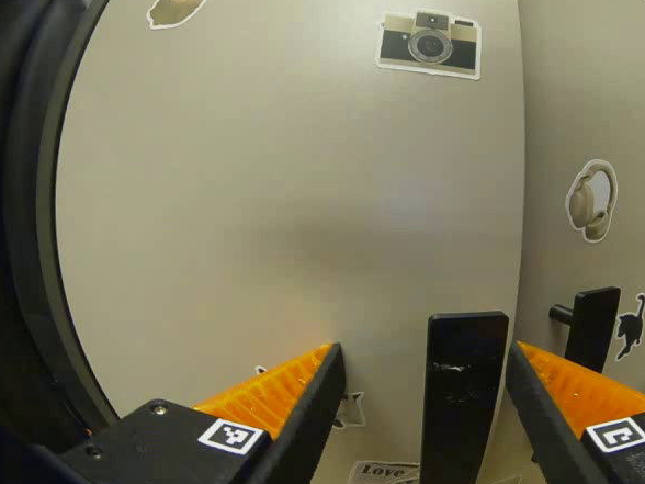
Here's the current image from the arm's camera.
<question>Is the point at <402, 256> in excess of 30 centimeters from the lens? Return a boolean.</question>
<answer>false</answer>
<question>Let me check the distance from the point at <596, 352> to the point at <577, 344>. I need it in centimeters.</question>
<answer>1.7 centimeters</answer>
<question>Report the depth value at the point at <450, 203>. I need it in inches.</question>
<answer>5.6 inches</answer>
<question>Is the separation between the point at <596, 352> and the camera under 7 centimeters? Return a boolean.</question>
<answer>false</answer>
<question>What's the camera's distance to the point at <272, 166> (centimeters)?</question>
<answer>14.6 centimeters</answer>
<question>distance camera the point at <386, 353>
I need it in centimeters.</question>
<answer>15.2 centimeters</answer>
